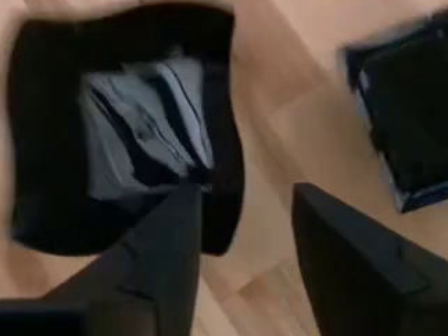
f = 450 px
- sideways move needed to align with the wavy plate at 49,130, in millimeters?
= left by 70
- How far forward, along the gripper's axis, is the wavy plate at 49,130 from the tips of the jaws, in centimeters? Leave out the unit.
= 5.9
